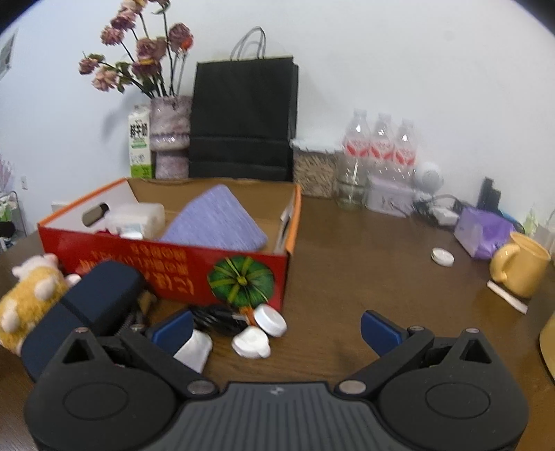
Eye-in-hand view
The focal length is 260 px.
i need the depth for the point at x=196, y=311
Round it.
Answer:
0.21 m
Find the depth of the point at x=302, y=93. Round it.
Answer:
0.58 m
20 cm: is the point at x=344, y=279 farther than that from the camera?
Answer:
yes
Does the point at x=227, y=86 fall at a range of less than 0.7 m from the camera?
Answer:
yes
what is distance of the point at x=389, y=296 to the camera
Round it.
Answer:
0.28 m
